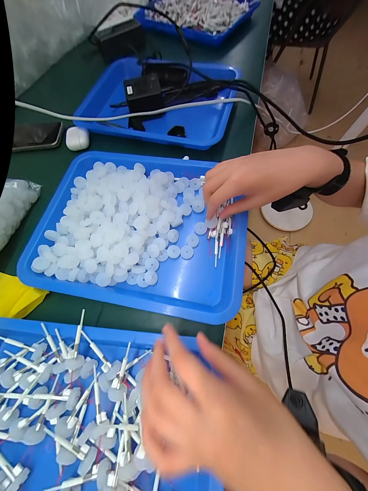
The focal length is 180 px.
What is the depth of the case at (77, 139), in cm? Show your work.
Edge pixels: (75, 126), (75, 151)
Actual size ≈ 5.5 cm
Apparent size = 151 - 126 = 25 px
Distance = focal length · actual size / apparent size = 180 · 5.5 / 25 = 39.6 cm
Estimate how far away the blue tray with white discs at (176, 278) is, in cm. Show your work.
Edge pixels: (20, 255), (241, 302)
Actual size ≈ 37.0 cm
Apparent size = √((241 - 20)² + (302 - 255)²) = 226 px
Distance = focal length · actual size / apparent size = 180 · 37.0 / 226 = 29.5 cm
